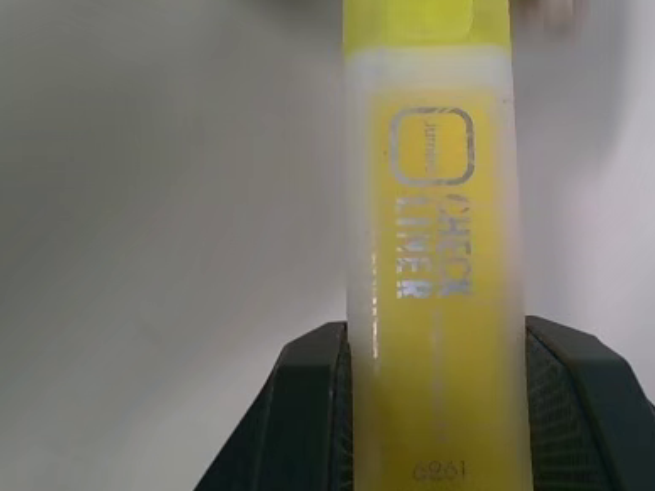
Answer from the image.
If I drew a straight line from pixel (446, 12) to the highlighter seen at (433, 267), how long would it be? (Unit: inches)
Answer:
1.4
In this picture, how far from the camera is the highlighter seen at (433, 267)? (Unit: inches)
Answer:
3.4
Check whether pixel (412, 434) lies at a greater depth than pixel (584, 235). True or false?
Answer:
False
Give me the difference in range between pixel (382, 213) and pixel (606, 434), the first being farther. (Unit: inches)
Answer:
1.0
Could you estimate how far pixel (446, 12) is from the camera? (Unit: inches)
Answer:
3.7
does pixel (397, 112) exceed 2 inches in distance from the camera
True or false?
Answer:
True
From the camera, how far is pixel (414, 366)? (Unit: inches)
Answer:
3.3
